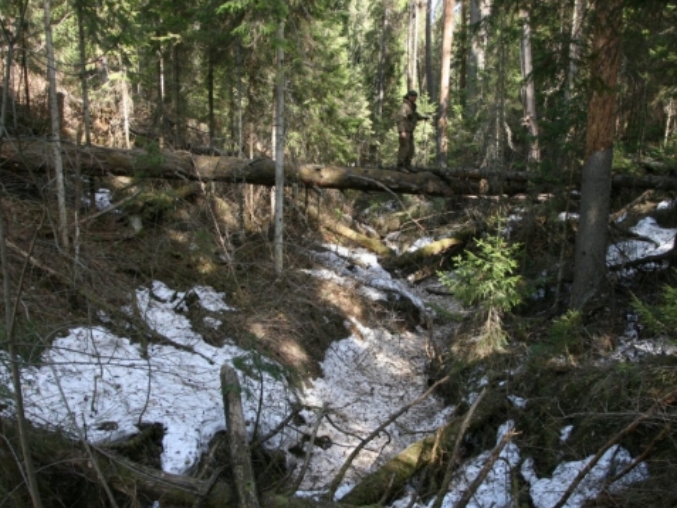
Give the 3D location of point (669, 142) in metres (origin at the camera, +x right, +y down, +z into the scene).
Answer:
(10.38, -3.50, 16.71)

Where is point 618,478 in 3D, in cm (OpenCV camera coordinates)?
(206, 166, 392)

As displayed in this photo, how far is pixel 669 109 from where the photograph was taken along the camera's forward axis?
56.1 ft

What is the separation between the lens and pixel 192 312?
8.19 m

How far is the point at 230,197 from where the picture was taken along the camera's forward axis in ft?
39.9

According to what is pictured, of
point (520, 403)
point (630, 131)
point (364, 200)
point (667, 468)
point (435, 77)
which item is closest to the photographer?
point (667, 468)

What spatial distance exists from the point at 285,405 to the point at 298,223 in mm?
7348

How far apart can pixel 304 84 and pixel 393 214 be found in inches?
249

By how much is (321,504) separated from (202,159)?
23.2 ft

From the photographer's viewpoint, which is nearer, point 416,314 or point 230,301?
point 230,301

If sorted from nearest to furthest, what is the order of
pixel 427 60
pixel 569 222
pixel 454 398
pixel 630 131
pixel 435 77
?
pixel 454 398 → pixel 569 222 → pixel 630 131 → pixel 427 60 → pixel 435 77

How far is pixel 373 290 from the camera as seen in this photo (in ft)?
35.8

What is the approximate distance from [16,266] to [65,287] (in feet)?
2.27

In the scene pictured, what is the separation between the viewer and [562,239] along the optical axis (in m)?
9.83

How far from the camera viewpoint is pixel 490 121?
13.3m

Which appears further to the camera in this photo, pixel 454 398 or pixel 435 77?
pixel 435 77

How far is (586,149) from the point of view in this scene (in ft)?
26.4

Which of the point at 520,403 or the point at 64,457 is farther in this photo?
the point at 520,403

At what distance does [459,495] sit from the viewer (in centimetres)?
501

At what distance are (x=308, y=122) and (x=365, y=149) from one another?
45.5ft

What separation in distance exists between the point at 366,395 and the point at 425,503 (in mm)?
2941

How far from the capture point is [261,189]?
12342mm

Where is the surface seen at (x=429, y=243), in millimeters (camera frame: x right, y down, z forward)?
(2217, -259, 13139)
